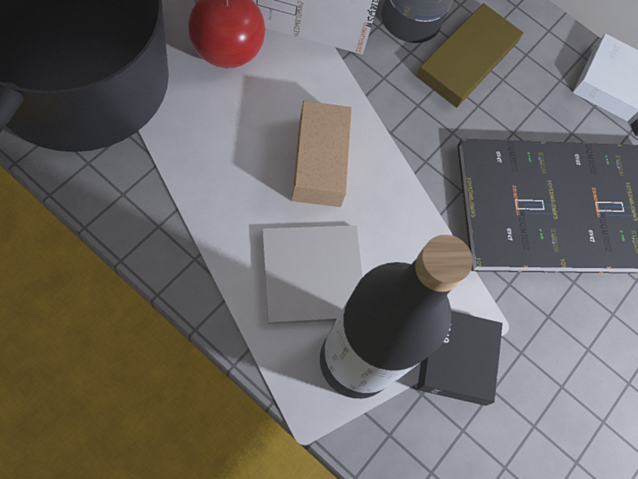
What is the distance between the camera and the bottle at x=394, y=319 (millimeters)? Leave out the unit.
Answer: 462
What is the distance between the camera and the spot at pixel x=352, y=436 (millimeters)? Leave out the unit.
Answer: 651
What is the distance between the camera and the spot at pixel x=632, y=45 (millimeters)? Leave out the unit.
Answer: 1110
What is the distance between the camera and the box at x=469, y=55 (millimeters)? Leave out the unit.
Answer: 804
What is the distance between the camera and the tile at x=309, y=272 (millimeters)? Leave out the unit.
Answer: 694
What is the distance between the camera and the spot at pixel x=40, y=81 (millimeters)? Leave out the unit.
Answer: 740
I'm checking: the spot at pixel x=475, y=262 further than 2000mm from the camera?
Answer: no
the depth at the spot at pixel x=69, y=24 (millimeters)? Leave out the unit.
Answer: 770
